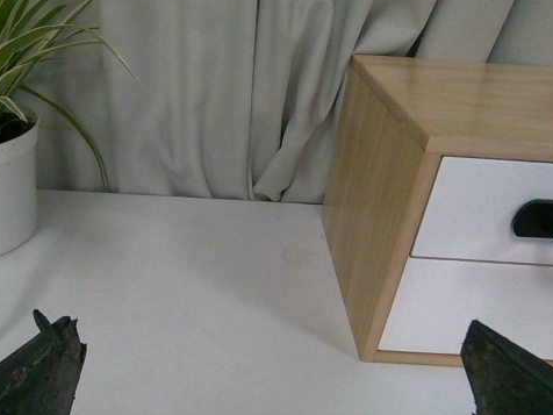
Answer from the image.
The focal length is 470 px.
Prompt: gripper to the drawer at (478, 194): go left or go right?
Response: right

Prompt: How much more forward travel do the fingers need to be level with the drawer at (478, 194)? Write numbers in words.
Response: twenty-one centimetres

